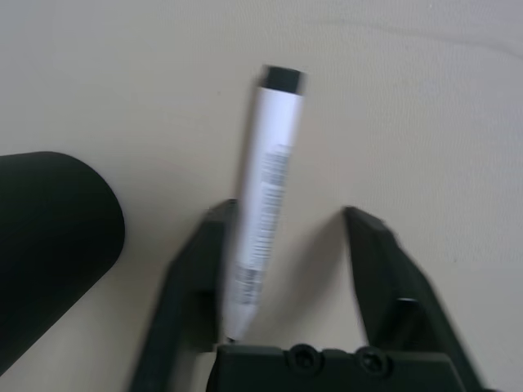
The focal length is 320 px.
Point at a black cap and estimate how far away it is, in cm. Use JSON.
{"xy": [282, 79], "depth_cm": 10.8}
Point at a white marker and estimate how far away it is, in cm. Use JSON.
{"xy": [279, 102], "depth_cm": 10.9}
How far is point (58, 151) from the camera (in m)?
0.138
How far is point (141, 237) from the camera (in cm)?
14.4
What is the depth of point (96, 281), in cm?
13.9
